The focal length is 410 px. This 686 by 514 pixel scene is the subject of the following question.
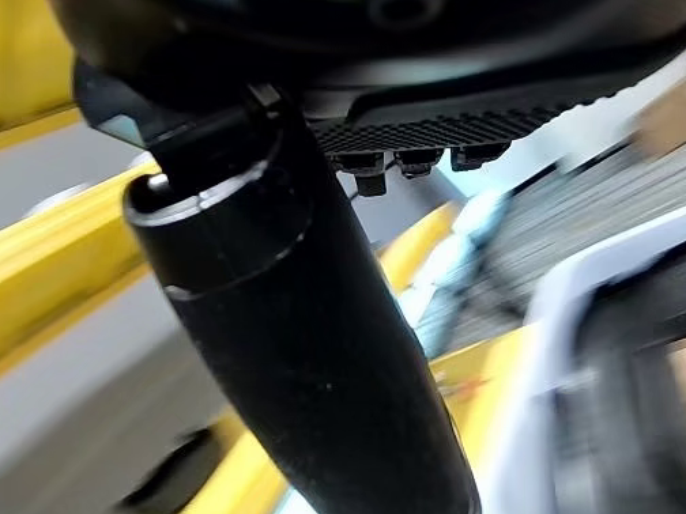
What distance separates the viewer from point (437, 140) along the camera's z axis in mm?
76

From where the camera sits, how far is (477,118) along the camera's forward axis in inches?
2.59

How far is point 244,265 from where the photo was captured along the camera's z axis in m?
0.057

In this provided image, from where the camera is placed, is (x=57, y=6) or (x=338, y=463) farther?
(x=338, y=463)

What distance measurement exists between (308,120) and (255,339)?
0.114 feet

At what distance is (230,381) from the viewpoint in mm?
69

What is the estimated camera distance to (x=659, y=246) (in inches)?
18.62

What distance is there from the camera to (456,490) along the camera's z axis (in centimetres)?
8.7

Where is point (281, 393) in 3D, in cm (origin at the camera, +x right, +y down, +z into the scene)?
(-1.0, 2.2, 6.7)

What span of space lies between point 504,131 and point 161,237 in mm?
61

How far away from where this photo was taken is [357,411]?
0.071 m

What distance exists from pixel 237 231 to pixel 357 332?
25mm

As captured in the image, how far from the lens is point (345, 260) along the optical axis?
0.206 ft

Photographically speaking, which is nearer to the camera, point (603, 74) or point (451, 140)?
point (603, 74)

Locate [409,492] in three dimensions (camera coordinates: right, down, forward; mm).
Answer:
(13, 47, 82)

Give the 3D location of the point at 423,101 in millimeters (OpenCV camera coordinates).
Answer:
(12, -22, 57)

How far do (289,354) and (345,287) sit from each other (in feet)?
0.043

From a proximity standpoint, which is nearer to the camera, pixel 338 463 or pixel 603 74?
pixel 603 74

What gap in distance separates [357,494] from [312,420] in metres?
0.022

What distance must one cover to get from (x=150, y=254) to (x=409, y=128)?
0.148ft

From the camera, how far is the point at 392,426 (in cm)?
7.4
